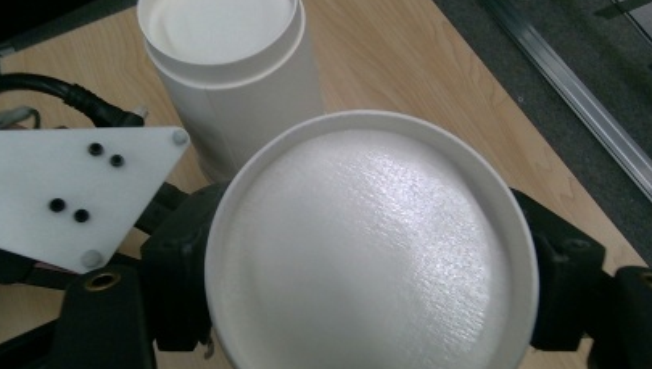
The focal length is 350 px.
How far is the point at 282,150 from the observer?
0.272 ft

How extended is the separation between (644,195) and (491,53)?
619 mm

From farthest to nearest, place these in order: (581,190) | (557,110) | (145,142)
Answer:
(557,110) → (581,190) → (145,142)

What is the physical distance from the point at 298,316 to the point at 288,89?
0.327ft

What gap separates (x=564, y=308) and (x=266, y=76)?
0.116m

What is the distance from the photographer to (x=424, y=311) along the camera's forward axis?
74 millimetres

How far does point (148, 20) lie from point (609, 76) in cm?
145.1

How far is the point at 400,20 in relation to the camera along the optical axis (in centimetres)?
43.8

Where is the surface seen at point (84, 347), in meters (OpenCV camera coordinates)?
(-0.036, 0.024, 0.052)

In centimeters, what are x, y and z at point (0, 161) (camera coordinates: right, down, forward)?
(-9.6, -0.7, 10.2)

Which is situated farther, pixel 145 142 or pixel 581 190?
pixel 581 190

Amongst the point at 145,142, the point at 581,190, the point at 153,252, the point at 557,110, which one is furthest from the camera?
the point at 557,110

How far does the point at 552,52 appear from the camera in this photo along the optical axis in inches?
45.77

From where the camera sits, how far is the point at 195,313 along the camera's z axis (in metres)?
0.074

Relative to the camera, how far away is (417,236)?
0.079 meters

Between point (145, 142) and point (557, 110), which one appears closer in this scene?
point (145, 142)

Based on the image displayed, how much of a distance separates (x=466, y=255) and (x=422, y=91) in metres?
0.358

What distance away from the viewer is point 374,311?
0.074m

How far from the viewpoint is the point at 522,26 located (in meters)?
1.205

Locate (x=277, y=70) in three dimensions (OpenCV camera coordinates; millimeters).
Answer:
(-19, -44, 134)

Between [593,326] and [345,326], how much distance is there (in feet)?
0.165

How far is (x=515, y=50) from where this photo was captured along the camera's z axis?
1.175 m

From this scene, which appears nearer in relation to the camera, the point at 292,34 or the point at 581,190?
the point at 292,34
